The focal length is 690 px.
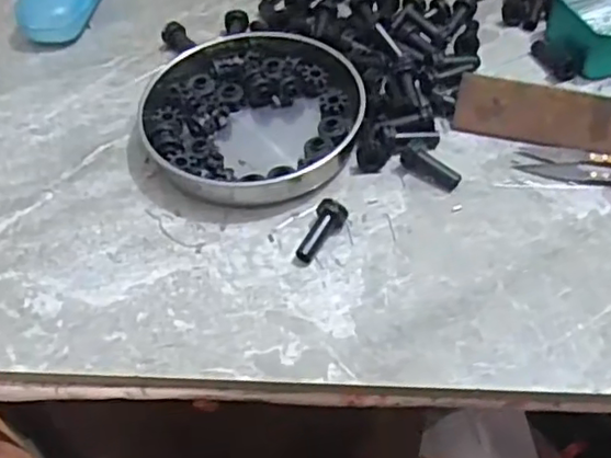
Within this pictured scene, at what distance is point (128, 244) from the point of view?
1.335 feet

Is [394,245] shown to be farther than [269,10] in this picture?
No

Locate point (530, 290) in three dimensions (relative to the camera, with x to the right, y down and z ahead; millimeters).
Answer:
(121, 33, 370)

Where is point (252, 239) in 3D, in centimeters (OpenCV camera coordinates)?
(-3.1, 0.6, 40.3)

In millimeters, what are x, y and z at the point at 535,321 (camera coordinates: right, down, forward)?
(120, 48, 356)

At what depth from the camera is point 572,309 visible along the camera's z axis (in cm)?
36.2

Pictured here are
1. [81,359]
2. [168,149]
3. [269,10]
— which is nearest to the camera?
[81,359]

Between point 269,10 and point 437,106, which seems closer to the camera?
point 437,106

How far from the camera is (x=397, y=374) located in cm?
34.4

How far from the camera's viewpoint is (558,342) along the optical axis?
34.9 centimetres

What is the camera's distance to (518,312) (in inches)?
14.25

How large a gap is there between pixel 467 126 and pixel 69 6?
1.057ft

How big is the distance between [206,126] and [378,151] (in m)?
0.112

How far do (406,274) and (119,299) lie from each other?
0.521ft

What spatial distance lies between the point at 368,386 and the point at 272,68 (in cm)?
24.1

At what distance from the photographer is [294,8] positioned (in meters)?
0.542

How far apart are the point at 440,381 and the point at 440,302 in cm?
4.5

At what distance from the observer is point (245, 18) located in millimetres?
532

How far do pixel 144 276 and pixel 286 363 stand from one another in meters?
0.100

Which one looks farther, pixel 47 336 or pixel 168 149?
pixel 168 149

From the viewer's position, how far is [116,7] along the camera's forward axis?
22.61 inches

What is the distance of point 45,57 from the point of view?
537mm

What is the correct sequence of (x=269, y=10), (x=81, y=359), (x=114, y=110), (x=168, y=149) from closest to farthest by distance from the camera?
(x=81, y=359), (x=168, y=149), (x=114, y=110), (x=269, y=10)
